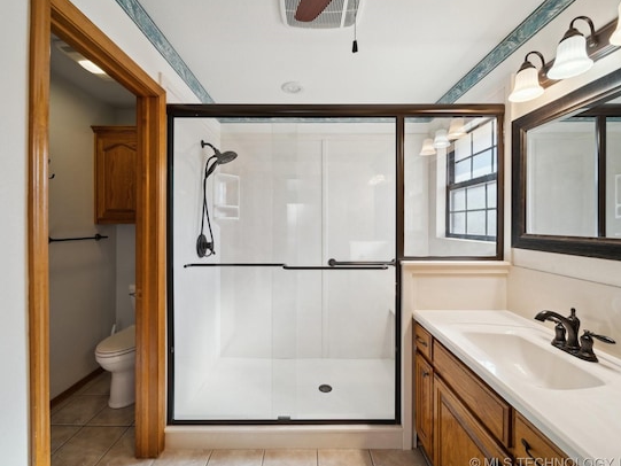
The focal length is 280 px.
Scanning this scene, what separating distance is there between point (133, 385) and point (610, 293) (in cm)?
295

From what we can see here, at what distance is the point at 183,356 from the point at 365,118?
2.04m

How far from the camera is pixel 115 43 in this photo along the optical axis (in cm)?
131

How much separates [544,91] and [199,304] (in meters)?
2.47

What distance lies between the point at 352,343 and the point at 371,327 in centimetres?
23

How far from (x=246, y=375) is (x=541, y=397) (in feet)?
6.08

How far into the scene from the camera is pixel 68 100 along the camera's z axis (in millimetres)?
2344

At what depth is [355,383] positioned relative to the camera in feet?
6.87

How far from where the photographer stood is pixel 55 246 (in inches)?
88.2

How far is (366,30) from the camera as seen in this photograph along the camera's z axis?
1.60m

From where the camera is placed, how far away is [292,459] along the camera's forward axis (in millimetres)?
1660

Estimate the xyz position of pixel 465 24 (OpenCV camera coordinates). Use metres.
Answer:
(0.86, -1.15, 1.55)

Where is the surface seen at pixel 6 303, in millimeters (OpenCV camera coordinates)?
(-927, 215, 869)

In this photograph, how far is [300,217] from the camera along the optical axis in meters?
2.03

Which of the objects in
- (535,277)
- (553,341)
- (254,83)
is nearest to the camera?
(553,341)

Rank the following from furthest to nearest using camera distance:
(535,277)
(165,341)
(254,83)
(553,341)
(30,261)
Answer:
1. (254,83)
2. (165,341)
3. (535,277)
4. (553,341)
5. (30,261)

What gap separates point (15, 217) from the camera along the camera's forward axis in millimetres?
890

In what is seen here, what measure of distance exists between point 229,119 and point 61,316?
6.74 feet

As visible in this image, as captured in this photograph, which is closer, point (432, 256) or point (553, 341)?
point (553, 341)

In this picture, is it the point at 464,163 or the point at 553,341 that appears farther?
the point at 464,163

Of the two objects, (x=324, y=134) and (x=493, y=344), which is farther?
(x=324, y=134)

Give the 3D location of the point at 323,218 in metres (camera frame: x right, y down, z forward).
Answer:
(0.10, -0.11, 2.08)

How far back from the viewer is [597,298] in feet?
3.89
